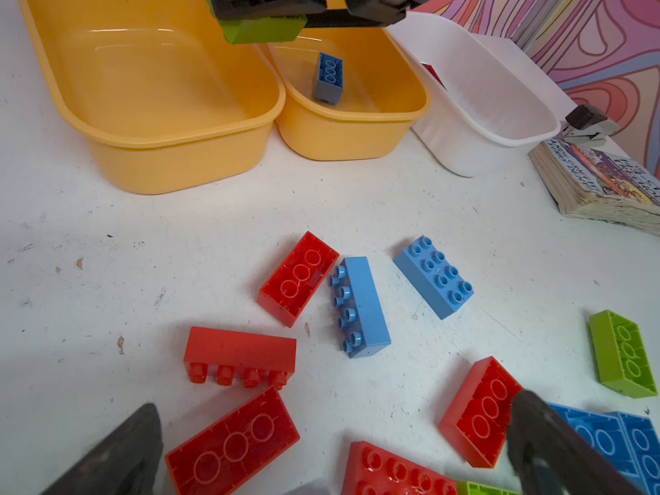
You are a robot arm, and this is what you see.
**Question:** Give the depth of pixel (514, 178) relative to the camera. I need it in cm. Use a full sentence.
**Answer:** The z-distance from the camera to pixel (514, 178) is 42 cm.

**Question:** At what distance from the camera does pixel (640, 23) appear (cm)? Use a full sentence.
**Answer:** Looking through the camera, pixel (640, 23) is about 59 cm away.

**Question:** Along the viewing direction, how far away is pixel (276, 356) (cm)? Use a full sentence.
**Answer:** Pixel (276, 356) lies at roughly 18 cm from the camera.

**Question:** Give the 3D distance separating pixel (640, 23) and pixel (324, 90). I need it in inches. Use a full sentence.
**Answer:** Pixel (640, 23) and pixel (324, 90) sit about 25 in from each other.

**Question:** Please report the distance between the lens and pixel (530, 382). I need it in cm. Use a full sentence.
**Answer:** Pixel (530, 382) has a depth from the camera of 27 cm.

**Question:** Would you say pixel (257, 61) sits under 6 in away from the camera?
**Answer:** nope

